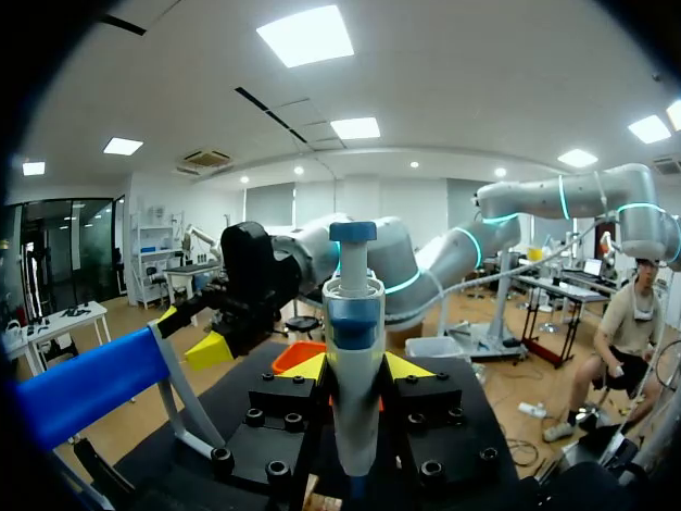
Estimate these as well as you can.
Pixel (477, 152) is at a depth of 3.079 m.
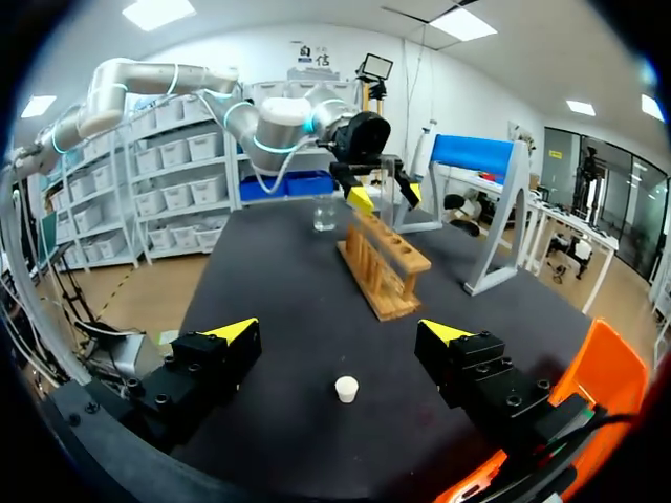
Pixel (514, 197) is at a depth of 0.271 m.
